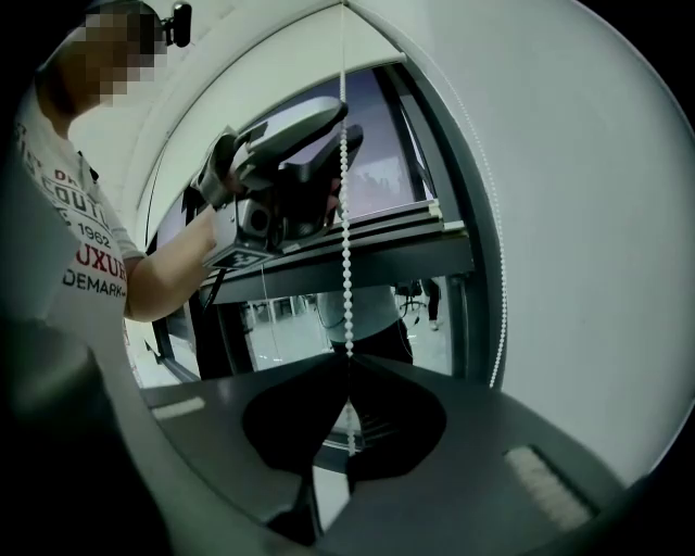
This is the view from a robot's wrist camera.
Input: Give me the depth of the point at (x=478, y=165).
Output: The depth at the point at (x=478, y=165) is 18.2 cm.
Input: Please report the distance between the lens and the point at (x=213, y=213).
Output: From the lens, the point at (x=213, y=213) is about 13.1 cm away.
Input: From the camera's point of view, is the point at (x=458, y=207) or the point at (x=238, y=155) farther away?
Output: Of the point at (x=238, y=155) and the point at (x=458, y=207), the one with the larger depth is the point at (x=458, y=207).
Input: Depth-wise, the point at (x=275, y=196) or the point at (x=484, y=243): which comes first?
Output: Between the point at (x=275, y=196) and the point at (x=484, y=243), the lens is nearest to the point at (x=275, y=196).
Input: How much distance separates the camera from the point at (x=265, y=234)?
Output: Looking through the camera, the point at (x=265, y=234) is about 14.2 cm away.
